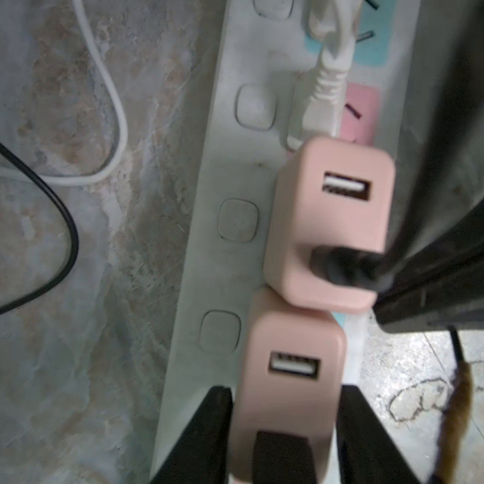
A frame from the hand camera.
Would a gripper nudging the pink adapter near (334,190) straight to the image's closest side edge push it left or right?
right

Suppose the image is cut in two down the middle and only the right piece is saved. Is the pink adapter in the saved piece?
yes

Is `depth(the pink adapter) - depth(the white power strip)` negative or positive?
negative

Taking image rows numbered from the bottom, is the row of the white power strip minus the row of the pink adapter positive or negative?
positive

